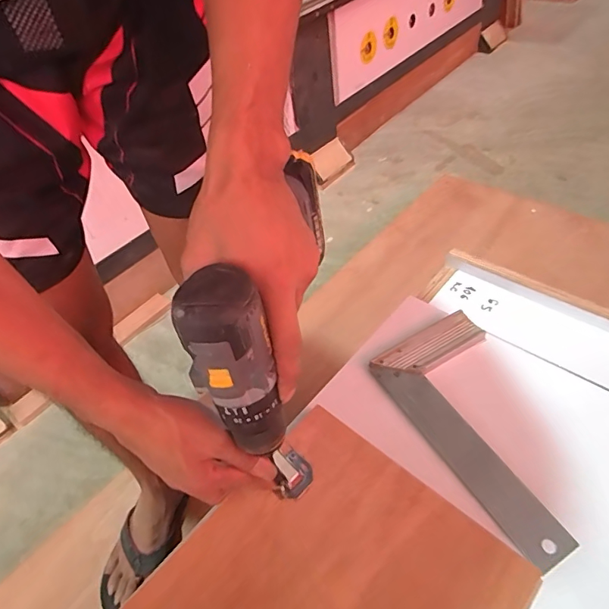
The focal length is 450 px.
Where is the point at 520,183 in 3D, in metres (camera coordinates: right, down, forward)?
(0.734, -0.410, 1.531)

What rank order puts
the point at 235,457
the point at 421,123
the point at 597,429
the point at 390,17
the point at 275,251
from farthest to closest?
the point at 421,123, the point at 390,17, the point at 597,429, the point at 235,457, the point at 275,251

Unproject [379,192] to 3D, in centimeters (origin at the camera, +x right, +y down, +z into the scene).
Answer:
(26.8, -39.9, 160.1)

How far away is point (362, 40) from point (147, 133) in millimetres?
1490

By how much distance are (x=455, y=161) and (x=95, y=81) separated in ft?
5.151

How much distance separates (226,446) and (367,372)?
0.721ft

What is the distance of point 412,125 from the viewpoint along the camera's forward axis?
1880 mm

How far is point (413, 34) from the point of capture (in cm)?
177.5

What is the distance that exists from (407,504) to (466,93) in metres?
2.032

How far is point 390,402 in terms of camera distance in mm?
493

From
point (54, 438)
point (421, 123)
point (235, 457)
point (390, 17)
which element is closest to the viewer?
point (235, 457)

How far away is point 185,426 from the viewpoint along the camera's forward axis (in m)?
0.334

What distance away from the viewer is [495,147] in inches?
66.68

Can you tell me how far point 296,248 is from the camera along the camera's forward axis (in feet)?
0.988

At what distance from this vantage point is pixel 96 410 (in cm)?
31.0

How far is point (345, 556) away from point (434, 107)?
1969 millimetres

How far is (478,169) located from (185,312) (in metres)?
1.640

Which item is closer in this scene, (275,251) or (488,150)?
(275,251)

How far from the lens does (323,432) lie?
1.514ft

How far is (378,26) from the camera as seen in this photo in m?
1.671

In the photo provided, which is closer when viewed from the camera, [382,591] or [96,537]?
[382,591]

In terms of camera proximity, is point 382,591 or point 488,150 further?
point 488,150

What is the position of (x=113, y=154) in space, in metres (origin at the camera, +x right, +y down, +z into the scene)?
(-0.198, -0.156, 0.467)
